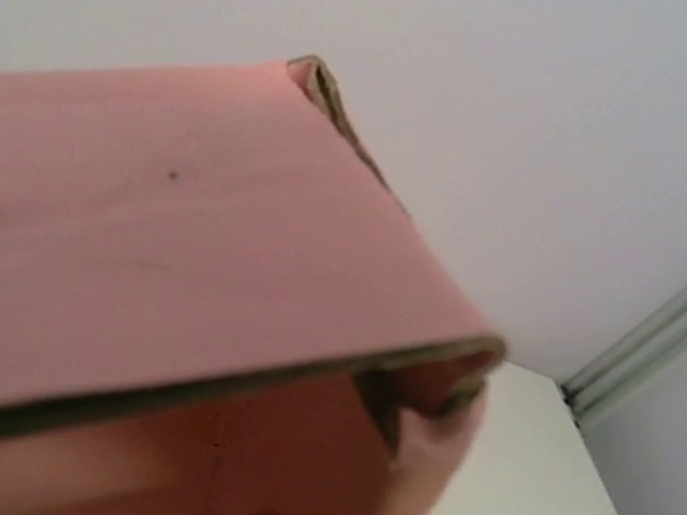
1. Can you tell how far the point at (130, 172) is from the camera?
Around 60 mm
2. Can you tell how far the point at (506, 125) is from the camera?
Around 513 mm
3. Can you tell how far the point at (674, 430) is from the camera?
Around 642 mm
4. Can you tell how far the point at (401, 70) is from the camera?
Around 471 mm
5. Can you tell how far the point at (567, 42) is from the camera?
Around 474 mm
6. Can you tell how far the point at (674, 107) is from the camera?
Around 521 mm
